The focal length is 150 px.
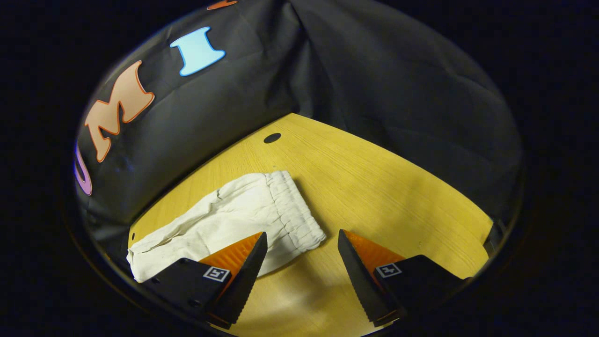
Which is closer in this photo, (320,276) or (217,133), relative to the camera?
(320,276)

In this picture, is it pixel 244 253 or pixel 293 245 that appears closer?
pixel 244 253

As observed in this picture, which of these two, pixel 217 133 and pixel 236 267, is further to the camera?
pixel 217 133

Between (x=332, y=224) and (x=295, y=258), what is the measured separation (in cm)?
6.8

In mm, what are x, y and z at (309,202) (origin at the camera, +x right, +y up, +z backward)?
(14, -52, -222)

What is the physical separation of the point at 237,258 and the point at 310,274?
3.79 inches

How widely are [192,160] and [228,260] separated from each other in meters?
0.566

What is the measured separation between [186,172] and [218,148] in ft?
0.584

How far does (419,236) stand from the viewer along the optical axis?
4.81 inches

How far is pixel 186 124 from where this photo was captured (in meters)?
0.411

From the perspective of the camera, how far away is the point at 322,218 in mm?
196

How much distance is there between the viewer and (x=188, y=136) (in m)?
0.436

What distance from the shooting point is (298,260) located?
0.154 metres

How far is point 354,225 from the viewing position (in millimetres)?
172

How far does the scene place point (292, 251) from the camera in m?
0.154

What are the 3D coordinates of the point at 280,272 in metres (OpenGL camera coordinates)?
(-0.024, -0.139, -0.144)

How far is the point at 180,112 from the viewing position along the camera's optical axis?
371 mm
